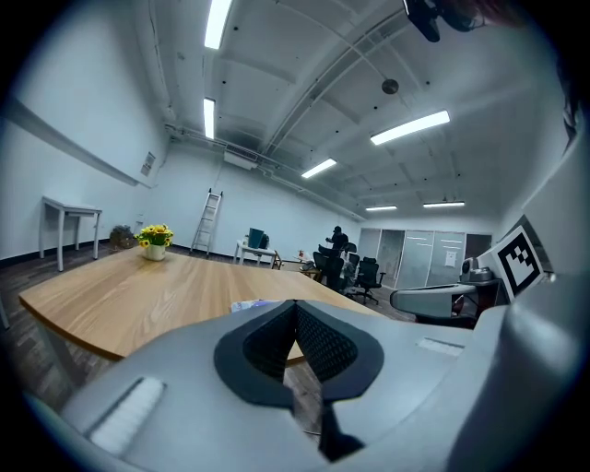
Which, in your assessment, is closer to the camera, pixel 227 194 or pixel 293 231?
pixel 227 194

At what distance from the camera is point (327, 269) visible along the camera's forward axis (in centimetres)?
203.9

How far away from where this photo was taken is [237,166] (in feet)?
12.959

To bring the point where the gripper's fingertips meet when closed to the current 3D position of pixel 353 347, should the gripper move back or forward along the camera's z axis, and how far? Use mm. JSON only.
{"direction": "back", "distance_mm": 56}

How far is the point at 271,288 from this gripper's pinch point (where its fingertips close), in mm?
608

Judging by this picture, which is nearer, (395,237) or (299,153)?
(299,153)

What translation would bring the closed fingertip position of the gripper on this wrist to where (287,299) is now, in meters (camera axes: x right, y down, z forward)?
(-0.035, 0.242, 0.459)

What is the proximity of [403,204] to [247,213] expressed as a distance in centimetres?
620.8

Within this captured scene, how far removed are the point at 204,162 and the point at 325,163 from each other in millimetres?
3490

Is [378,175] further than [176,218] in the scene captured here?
Yes

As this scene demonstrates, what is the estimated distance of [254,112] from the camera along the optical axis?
237.3 cm

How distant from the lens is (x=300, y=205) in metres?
5.060

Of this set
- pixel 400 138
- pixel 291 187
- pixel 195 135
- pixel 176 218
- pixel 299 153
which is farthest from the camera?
pixel 291 187

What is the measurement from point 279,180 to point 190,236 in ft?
10.392

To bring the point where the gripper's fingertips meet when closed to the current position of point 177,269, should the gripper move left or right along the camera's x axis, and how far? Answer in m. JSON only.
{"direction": "left", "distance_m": 0.543}

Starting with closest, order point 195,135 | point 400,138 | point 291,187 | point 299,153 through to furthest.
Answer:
point 400,138 → point 195,135 → point 299,153 → point 291,187

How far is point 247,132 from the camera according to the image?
306.3 centimetres

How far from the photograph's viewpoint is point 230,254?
393.1 cm

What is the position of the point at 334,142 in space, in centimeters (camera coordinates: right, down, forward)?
(105.0, -230.4, 313.8)

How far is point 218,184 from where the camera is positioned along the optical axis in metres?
3.743

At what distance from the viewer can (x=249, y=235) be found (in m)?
2.022

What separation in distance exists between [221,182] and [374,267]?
491.8 centimetres

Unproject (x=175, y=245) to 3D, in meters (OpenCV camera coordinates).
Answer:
(-3.297, 0.394, 3.189)

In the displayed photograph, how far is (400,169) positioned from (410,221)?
2.425m

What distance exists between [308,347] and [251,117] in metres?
3.759

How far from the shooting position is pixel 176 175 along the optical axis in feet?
10.216

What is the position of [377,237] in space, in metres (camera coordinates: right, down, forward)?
(3.758, 0.256, 5.640)
